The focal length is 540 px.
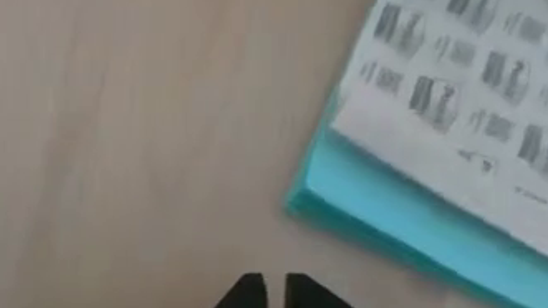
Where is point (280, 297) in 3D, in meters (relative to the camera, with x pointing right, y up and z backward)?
(0.002, -0.036, -0.133)

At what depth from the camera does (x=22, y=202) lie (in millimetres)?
129

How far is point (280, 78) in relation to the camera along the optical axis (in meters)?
0.146

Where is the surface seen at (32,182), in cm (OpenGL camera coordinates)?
(-6.1, -0.7, -13.0)

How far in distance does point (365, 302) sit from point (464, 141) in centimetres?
4.9

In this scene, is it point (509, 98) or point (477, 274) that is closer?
point (477, 274)

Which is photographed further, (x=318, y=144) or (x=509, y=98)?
(x=509, y=98)

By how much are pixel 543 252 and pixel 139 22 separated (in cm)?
11.8

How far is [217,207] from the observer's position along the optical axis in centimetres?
13.5

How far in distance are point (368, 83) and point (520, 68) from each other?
0.147ft

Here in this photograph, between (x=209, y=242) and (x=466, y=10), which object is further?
(x=466, y=10)

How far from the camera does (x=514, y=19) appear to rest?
159 millimetres

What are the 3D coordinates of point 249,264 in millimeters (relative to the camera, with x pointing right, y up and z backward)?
(-6, -28, -133)

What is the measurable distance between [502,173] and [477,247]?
0.024 meters

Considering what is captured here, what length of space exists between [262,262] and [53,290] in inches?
2.06

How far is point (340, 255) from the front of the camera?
0.137m

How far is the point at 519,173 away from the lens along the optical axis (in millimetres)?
147

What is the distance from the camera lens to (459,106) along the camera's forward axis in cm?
14.9

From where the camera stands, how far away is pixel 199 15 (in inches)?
5.77

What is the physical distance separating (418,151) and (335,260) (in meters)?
0.034

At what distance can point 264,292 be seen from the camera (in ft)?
0.308
